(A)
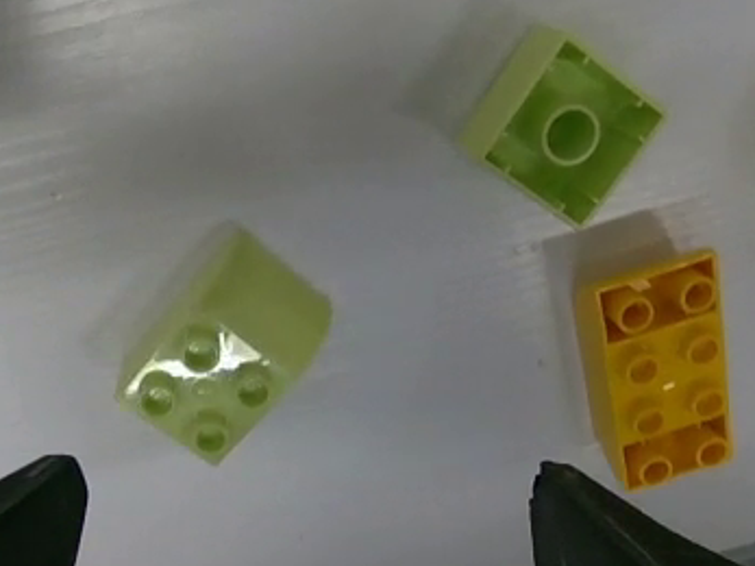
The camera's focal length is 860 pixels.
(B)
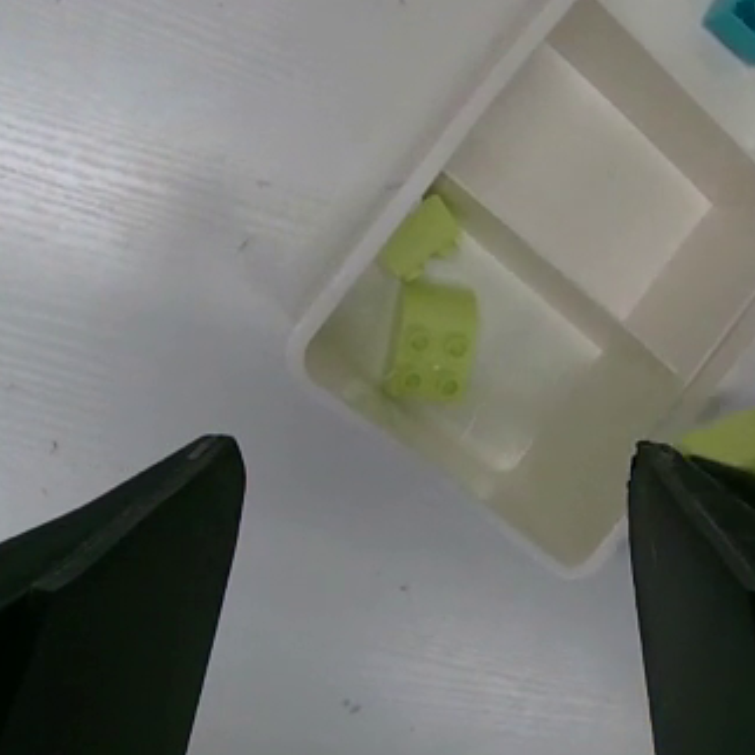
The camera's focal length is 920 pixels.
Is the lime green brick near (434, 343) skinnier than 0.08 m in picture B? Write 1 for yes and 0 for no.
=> 1
